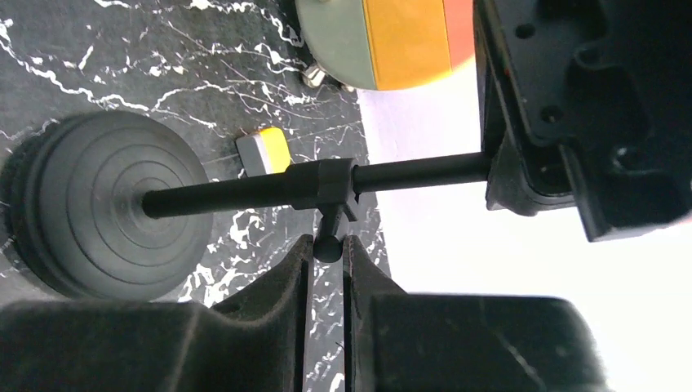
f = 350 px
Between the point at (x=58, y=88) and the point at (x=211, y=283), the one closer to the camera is the point at (x=58, y=88).
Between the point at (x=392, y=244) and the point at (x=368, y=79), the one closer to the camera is the point at (x=368, y=79).
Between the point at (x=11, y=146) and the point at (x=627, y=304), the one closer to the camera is the point at (x=11, y=146).
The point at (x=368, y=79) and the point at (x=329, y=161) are 260 millimetres apart.
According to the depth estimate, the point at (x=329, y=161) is 153 millimetres from the camera.
